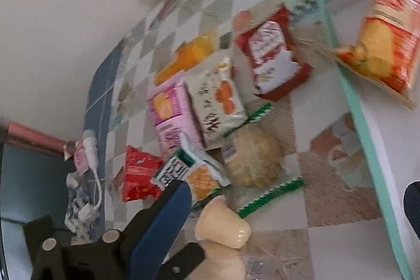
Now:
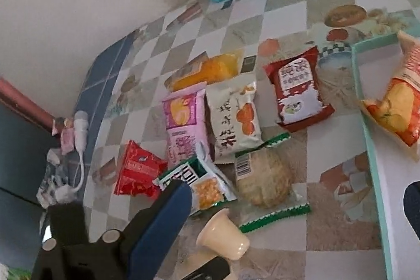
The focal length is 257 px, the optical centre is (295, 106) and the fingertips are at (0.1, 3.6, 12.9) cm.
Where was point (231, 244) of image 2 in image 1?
[229, 232]
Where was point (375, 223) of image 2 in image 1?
[376, 188]
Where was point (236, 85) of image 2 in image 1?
[211, 65]
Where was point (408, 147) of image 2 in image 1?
[397, 93]
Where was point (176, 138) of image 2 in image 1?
[164, 133]
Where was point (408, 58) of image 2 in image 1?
out of view
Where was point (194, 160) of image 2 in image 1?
[180, 151]
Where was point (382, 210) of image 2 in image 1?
[377, 173]
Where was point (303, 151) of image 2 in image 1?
[289, 119]
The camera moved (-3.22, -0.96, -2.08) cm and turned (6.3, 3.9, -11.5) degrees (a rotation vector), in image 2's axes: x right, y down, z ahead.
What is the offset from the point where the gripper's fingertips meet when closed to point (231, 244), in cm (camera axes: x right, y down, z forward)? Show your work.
Match in image 1: (229, 232)
Lens distortion: noticeable, but triangulation still works here
With the camera's turn undone = (229, 232) rotated by (-6.3, -3.9, 11.5) degrees = (176, 253)
Disparity in x = 176 - 231 = -55 px
Pixels from centre = 176 - 295 = -119 px
Depth = (focal length * move right - pixels from centre * move ahead) / disparity = (257 * (-3.22) - (-119) * (-2.08)) / (-55) = (-827.54 - 247.52) / (-55) = -1075.06 / (-55) = 19.5 cm
Right of the camera ≈ -5.6 cm
Down from the camera ≈ 11.9 cm
Offset = (right, down, depth) - fingertips = (-5.6, 11.9, 19.5) - (0.1, 3.6, 12.9) = (-5.7, 8.3, 6.6) cm
Between the fingers? no
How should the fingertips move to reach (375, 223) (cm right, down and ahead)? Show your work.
Match in image 1: (376, 188)
Lens distortion: too large to triangulate
Depth ≈ 18.2 cm
Right of the camera ≈ 6.3 cm
Down from the camera ≈ 9.3 cm
Offset = (right, down, depth) - fingertips = (6.3, 9.3, 18.2) - (0.1, 3.6, 12.9) = (6.2, 5.7, 5.3) cm
Between the fingers? no
